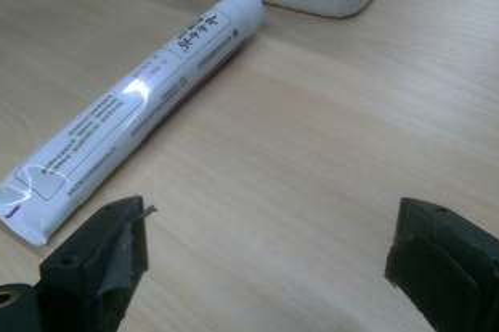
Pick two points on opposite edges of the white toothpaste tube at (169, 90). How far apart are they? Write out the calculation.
True size: about 19.2 cm
Endpoints: (5, 221), (262, 18)
Size in the image = sqrt((262 - 5)^2 + (221 - 18)^2) = 328 px
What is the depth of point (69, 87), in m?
0.232
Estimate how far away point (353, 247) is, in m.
0.149
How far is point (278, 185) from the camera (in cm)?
17.1
